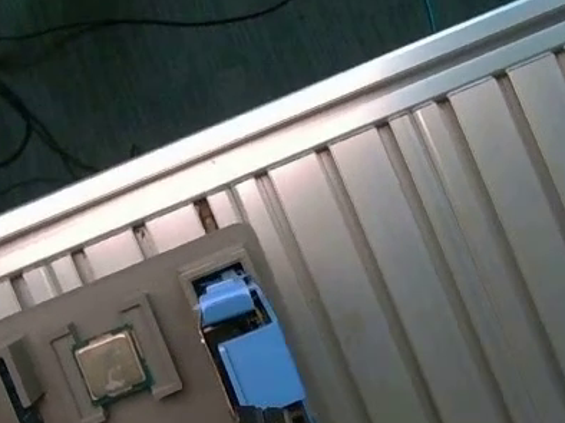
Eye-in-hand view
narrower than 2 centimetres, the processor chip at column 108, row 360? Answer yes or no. no
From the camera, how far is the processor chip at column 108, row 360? 12.6 inches
